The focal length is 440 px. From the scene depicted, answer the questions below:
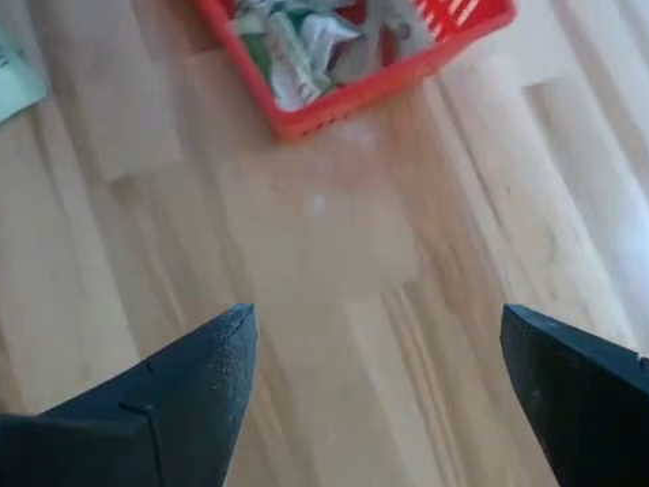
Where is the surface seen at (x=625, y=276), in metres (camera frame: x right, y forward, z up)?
(0.156, 0.220, -0.017)

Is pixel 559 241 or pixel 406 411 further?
pixel 559 241

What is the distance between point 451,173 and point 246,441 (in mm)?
155

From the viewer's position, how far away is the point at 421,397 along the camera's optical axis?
0.195 meters

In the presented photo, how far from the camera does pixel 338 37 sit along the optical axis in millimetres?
194

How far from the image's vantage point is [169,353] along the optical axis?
79 millimetres

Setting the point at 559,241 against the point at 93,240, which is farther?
the point at 559,241

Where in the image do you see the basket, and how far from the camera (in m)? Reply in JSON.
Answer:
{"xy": [310, 46], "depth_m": 0.190}

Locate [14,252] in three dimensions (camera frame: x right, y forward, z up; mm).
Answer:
(-127, 185, -4)

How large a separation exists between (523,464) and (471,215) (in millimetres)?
117

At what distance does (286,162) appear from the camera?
8.21 inches

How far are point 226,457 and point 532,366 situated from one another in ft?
0.213

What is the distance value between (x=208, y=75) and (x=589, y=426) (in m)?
0.204

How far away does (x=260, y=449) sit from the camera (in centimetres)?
18.2

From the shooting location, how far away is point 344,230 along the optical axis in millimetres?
206

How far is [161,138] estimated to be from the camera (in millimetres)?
203

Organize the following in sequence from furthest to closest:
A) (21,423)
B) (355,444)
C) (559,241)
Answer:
(559,241) > (355,444) > (21,423)

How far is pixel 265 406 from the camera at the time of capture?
0.185 m
